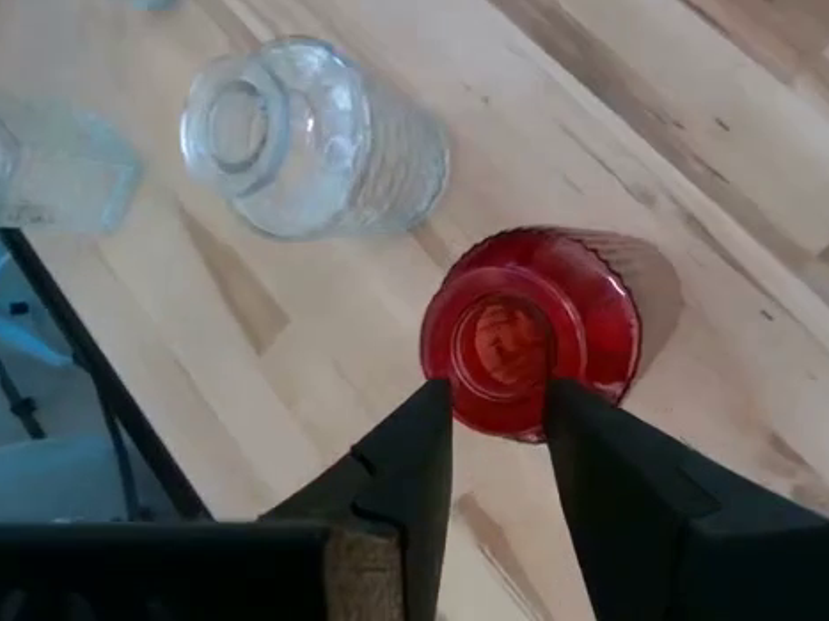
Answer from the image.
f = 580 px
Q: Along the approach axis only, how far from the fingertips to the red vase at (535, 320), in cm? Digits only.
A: 1.2
